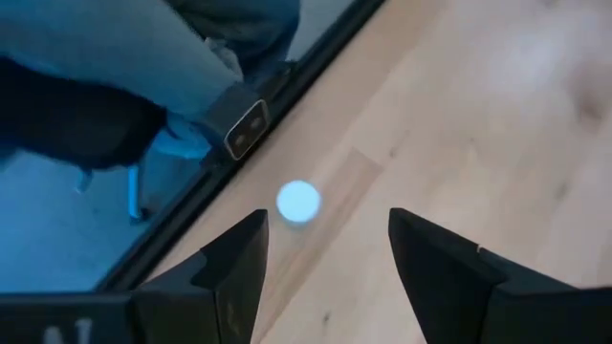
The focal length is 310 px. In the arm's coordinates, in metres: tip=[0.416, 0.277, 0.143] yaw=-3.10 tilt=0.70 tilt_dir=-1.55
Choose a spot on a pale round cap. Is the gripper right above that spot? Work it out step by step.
Pale round cap: at (298, 202)
Going straight down, the gripper lands at: (316, 255)
Error right in the image ≈ -0.014 m
Error up in the image ≈ 0.030 m
Image right, in the arm's axes = (cos(yaw), sin(yaw)) = (cos(-3.10), sin(-3.10)) = (-0.999, -0.042)
Image up, in the arm's axes = (-sin(yaw), cos(yaw)) = (0.042, -0.999)
Move = error right × image right + error up × image up = -0.014 × (-0.999, -0.042) + 0.030 × (0.042, -0.999) = (0.015, -0.029) m
Target = tip + move = (0.416, 0.277) + (0.015, -0.029) = (0.431, 0.248) m
Length of the move = √(0.015² + (-0.029)²) = 0.033 m
Lined up (within 0.02 m)? 0.033 ≥ 0.02, so no
